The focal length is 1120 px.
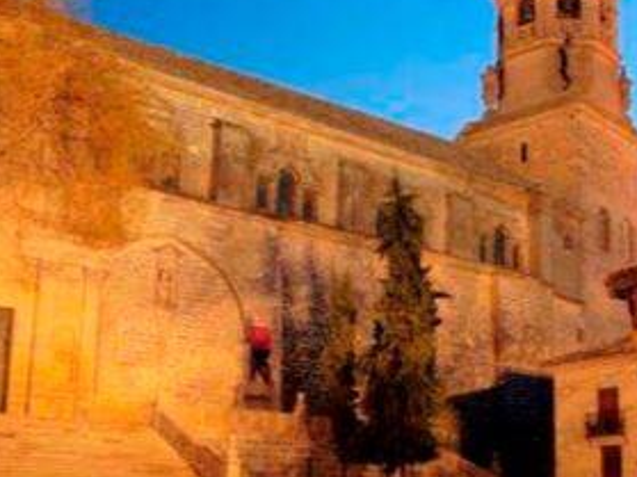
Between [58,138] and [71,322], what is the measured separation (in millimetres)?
11202

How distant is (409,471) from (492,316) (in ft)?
39.6

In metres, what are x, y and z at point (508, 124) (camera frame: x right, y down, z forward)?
(8.53, -5.14, 50.00)

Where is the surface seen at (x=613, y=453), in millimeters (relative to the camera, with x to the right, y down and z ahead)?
(8752, 6389, 32651)

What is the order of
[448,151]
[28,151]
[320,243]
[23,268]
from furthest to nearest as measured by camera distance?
[448,151], [320,243], [23,268], [28,151]

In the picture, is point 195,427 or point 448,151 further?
point 448,151

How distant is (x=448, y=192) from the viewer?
44.2 metres

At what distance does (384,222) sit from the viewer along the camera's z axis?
109 ft

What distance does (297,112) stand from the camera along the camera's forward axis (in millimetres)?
40187

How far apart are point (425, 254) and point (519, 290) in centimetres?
543

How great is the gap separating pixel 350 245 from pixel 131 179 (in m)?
18.8

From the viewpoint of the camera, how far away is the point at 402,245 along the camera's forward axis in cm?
3291

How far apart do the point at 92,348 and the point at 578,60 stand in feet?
87.8

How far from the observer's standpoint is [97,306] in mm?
31225

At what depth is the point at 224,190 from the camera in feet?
122

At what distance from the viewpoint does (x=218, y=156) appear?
37437mm

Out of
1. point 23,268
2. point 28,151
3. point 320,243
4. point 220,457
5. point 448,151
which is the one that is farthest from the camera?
point 448,151

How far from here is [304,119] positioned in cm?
4010

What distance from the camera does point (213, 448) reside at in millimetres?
27409

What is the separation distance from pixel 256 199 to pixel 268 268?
2.74m

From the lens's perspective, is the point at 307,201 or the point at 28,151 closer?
the point at 28,151

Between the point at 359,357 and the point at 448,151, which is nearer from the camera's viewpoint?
the point at 359,357

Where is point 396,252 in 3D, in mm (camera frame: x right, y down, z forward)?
(2286, 402, 32829)
